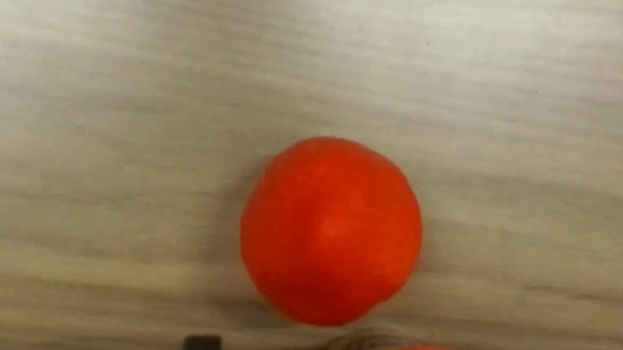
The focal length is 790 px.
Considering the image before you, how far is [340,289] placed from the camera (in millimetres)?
172

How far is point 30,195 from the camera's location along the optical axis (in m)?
0.204

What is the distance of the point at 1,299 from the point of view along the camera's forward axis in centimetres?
20.4

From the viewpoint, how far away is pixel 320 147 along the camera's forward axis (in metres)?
0.184

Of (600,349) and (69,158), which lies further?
(600,349)

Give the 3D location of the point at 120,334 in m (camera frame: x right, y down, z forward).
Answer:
(-0.051, 0.043, 0.208)

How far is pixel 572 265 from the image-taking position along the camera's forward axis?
0.225 meters

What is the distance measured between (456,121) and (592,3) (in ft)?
0.160

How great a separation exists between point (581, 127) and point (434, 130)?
0.136 ft

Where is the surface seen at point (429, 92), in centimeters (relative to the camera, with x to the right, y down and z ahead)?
(3.2, -2.2, 21.8)

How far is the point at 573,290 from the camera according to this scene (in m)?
0.225

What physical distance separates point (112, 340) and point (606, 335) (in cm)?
13.9

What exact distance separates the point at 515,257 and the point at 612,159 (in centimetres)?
3.8

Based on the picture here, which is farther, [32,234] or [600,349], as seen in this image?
[600,349]

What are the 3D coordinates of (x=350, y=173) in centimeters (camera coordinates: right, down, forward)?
(0.8, 0.0, 17.3)

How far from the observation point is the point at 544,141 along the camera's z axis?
223mm

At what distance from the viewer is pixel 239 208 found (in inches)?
8.32

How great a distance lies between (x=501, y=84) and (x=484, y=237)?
4.2 centimetres

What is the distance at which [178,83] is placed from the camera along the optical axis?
20.9cm
